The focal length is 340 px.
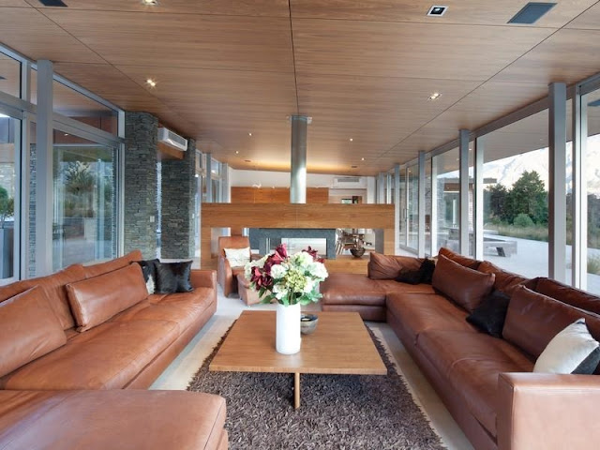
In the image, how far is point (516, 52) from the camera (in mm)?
3328

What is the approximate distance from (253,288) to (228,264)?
2.92 m

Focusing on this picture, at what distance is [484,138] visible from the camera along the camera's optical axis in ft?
20.4

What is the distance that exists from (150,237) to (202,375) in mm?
4217

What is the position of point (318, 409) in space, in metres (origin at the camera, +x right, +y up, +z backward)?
(0.12, -1.17, -2.19)

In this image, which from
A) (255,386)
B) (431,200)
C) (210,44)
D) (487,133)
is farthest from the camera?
(431,200)

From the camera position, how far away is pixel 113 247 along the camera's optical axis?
595cm

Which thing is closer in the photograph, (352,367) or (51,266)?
(352,367)

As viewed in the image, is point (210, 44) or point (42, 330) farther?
point (210, 44)

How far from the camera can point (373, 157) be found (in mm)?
9602

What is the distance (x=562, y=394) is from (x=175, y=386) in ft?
7.49

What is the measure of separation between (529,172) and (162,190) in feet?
23.7

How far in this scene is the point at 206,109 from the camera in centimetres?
550

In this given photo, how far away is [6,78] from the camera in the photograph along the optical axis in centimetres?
382

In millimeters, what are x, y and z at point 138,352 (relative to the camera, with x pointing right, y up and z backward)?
(-1008, -792, -2148)

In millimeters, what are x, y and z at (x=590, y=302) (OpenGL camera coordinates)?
(1736, -463, -2062)

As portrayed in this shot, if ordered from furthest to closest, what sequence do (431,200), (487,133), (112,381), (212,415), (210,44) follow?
(431,200)
(487,133)
(210,44)
(112,381)
(212,415)

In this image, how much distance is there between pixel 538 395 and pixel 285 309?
4.48 ft

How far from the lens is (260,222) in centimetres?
630

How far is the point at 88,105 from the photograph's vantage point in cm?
507

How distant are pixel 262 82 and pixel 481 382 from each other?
3.84 metres

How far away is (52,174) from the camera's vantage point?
4.11 m

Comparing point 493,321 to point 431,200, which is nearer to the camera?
point 493,321
